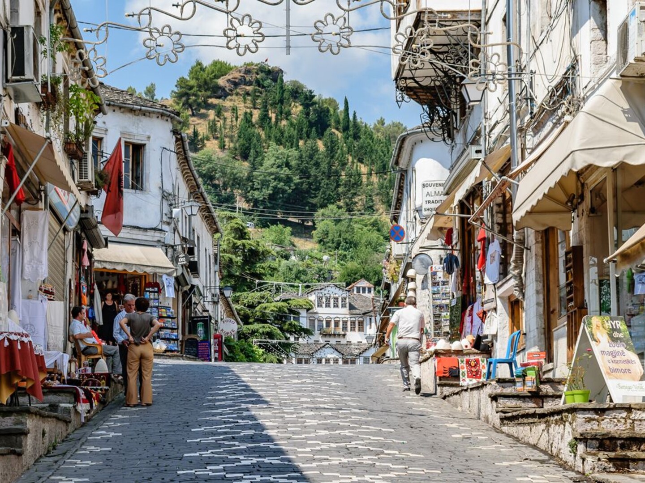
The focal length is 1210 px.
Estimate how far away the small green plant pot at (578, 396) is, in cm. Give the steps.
Edges: (563, 396), (589, 395)
Actual span ≈ 26.7 cm
Apparent span = √((589 − 563)² + (396 − 395)²) = 26 px
Depth = focal length × actual span / apparent span = 1210 × 26.7 / 26 = 1242.6 cm
